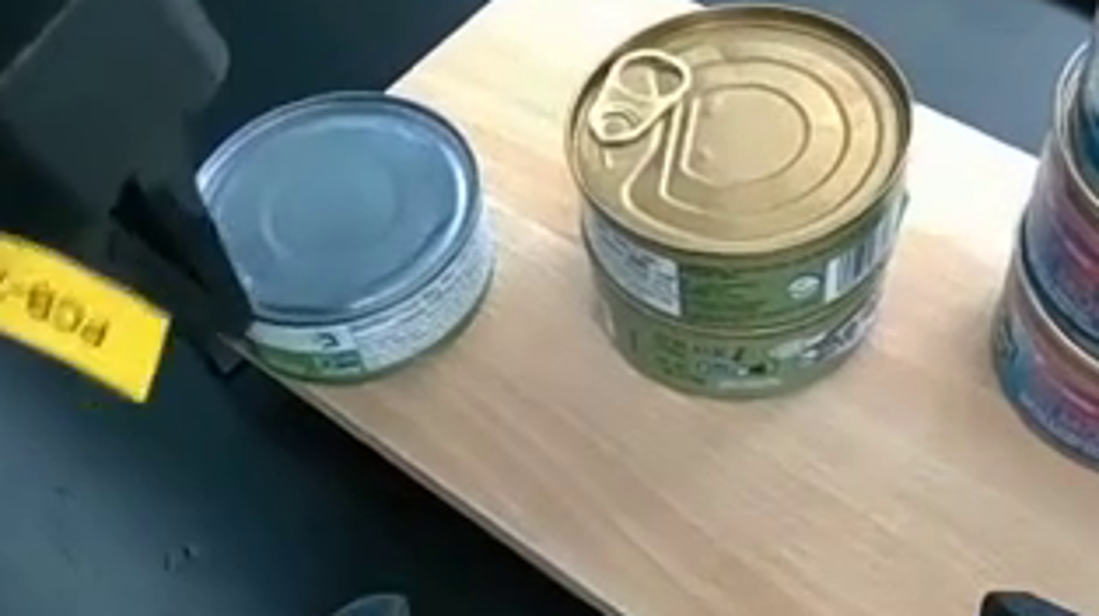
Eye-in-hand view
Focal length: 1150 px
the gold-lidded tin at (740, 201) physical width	8.0 cm
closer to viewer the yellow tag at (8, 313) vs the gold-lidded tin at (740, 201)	The yellow tag
